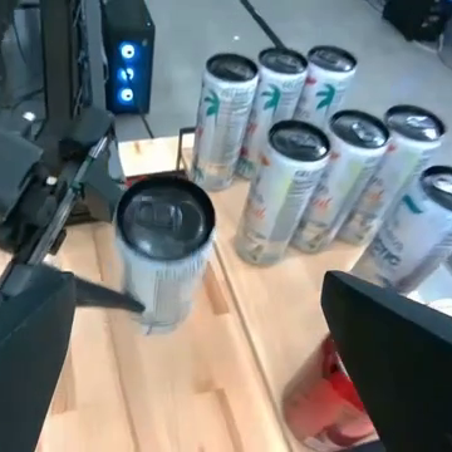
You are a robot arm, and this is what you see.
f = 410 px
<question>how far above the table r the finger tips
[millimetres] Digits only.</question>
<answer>419</answer>
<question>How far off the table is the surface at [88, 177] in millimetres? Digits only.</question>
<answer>311</answer>
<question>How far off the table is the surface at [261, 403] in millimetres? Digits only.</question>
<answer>0</answer>
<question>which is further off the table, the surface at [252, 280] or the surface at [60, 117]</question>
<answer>surface at [60, 117]</answer>
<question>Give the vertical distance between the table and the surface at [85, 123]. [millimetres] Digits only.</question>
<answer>329</answer>
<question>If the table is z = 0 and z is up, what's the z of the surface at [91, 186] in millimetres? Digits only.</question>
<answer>305</answer>
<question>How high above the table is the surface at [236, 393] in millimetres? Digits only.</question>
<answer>0</answer>
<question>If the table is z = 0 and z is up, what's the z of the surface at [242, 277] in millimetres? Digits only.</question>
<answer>145</answer>
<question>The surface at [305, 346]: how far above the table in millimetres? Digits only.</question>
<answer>146</answer>
